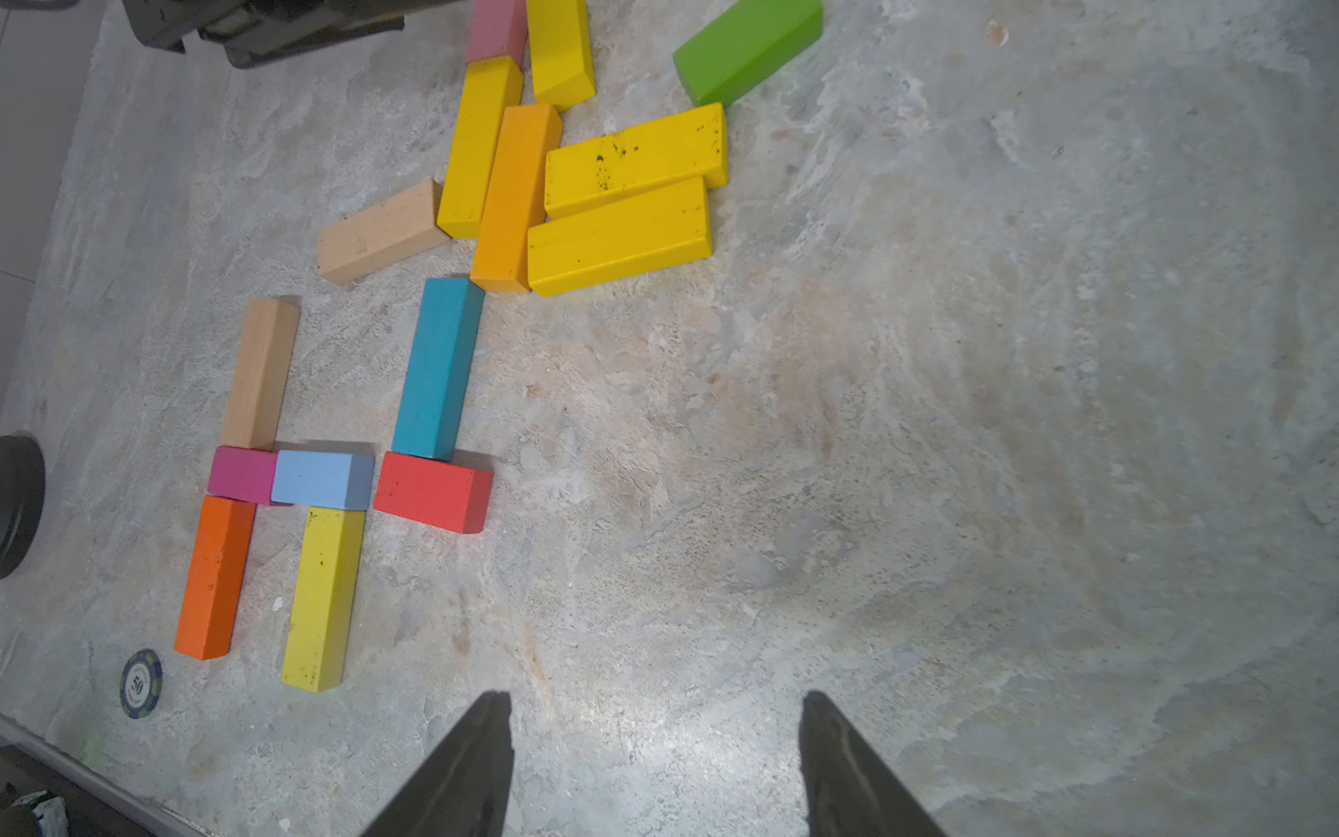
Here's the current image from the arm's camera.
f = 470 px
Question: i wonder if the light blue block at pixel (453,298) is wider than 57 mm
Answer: no

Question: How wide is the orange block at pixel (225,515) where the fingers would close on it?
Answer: approximately 33 mm

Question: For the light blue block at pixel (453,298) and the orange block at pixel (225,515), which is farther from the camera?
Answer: the orange block

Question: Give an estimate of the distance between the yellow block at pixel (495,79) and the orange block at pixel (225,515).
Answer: approximately 290 mm

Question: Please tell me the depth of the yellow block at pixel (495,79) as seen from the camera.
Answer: approximately 260 mm

